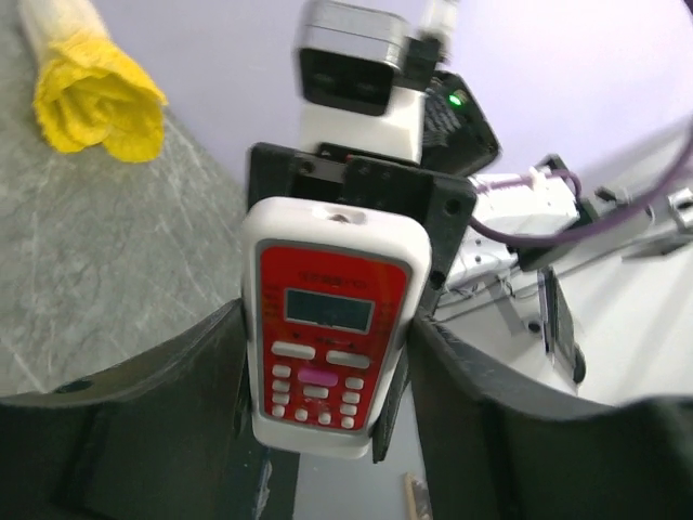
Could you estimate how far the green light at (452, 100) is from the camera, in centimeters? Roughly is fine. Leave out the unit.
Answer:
25
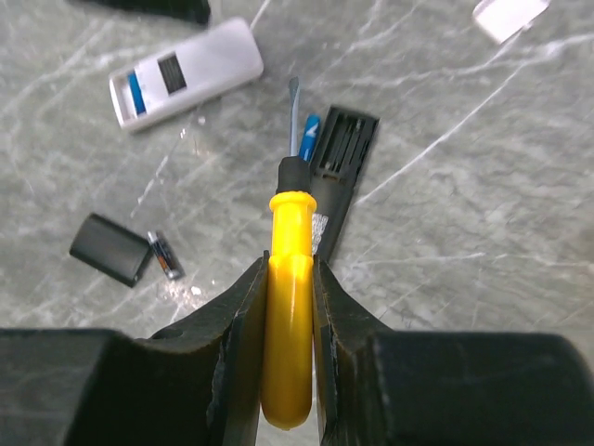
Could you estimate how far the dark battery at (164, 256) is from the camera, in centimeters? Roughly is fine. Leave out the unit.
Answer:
28
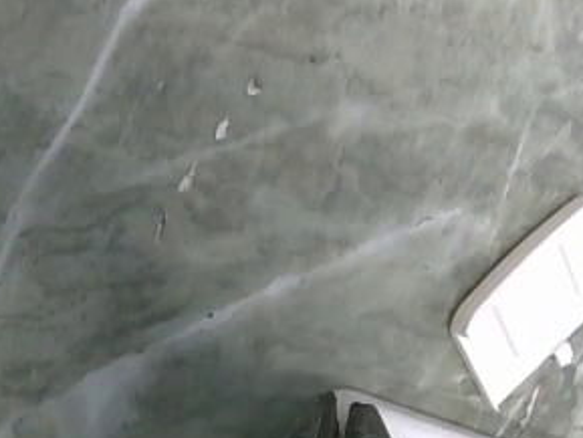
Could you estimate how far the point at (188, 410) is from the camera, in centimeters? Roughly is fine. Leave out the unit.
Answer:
15
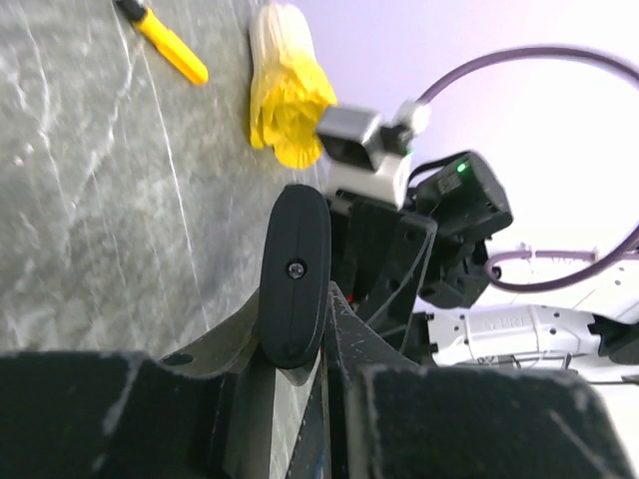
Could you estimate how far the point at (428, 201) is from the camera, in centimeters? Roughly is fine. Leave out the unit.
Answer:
32
